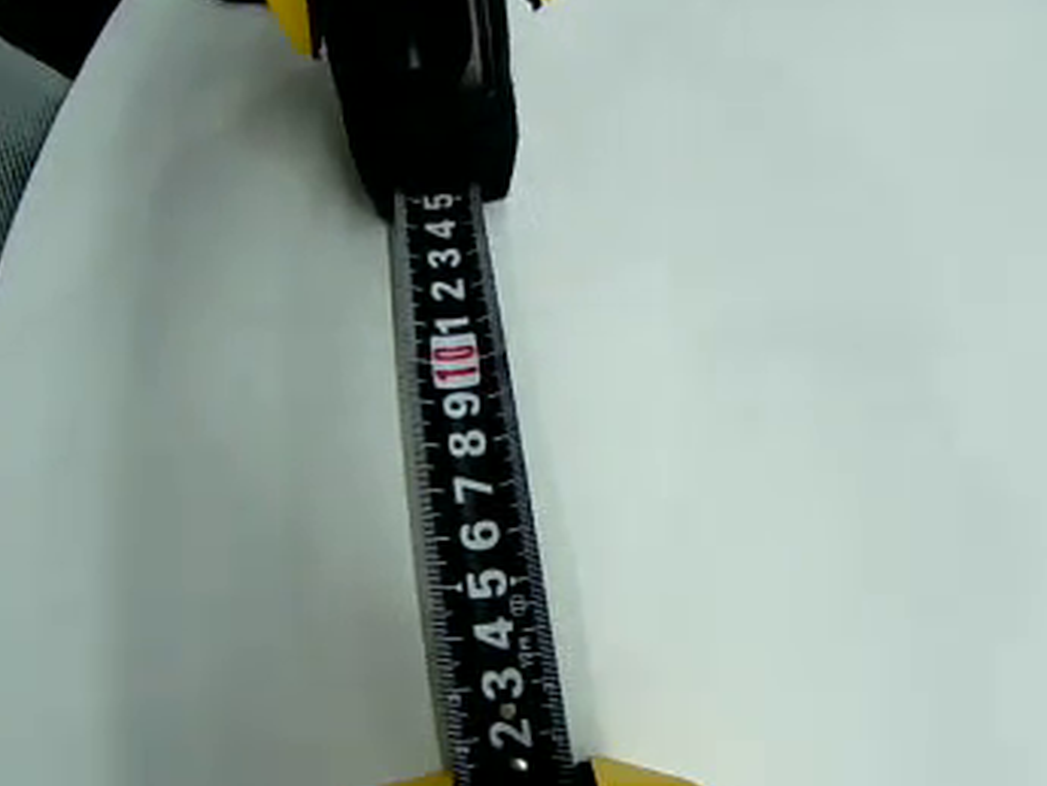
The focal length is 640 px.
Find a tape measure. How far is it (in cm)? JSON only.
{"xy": [477, 562], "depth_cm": 12.5}
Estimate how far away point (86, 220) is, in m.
0.179
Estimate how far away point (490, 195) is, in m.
0.162
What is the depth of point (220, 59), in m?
0.203
